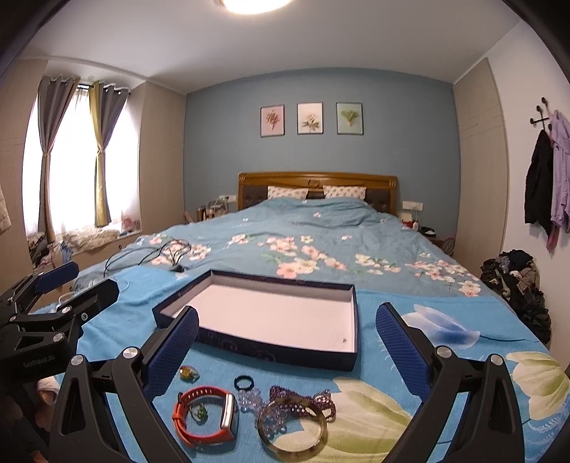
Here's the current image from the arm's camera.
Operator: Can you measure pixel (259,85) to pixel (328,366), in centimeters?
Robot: 296.0
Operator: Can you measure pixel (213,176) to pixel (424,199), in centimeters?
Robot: 263.3
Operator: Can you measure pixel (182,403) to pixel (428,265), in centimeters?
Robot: 93.6
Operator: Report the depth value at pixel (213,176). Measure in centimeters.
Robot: 268.1
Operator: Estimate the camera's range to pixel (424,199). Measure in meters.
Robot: 2.081
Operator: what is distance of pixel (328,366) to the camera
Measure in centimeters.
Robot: 22.7
